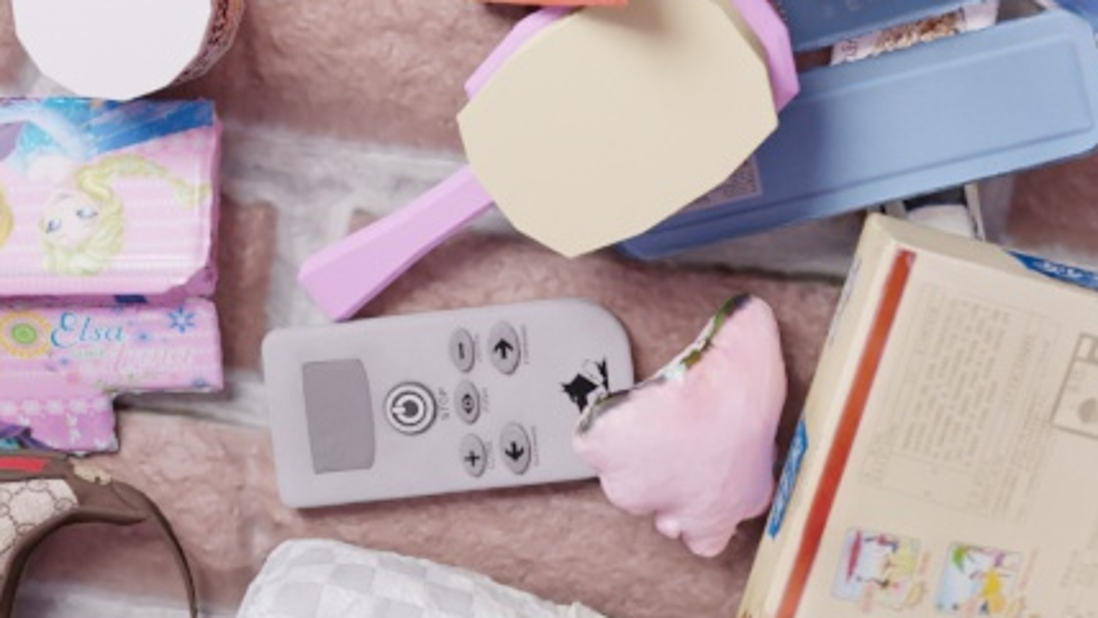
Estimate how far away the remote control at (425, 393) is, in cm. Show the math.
Edges: (265, 412), (635, 374)
Real size across the view: about 15.3 cm
Size in the image = sqrt((635 - 265)^2 + (412 - 374)^2) = 372 px
Focal length: about 2350 px
Distance = focal length * real size / size in the image = 2350 * 15.3 / 372 = 96.7 cm
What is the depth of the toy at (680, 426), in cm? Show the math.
Edges: (577, 455), (772, 308)
Real size across the view: about 9.8 cm
Size in the image = sqrt((772 - 577)^2 + (455 - 308)^2) = 244 px
Distance = focal length * real size / size in the image = 2350 * 9.8 / 244 = 94.4 cm
